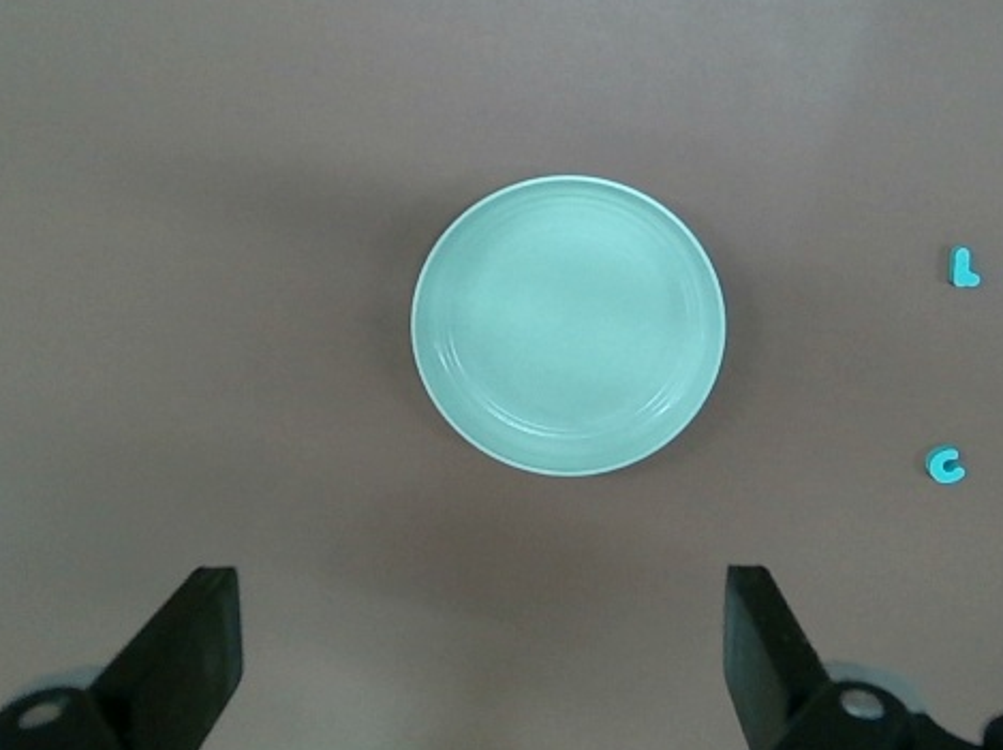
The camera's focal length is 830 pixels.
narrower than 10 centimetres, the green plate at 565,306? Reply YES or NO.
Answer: NO
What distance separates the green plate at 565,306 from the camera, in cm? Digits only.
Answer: 54.1
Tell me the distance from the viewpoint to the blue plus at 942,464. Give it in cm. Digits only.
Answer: 55.6
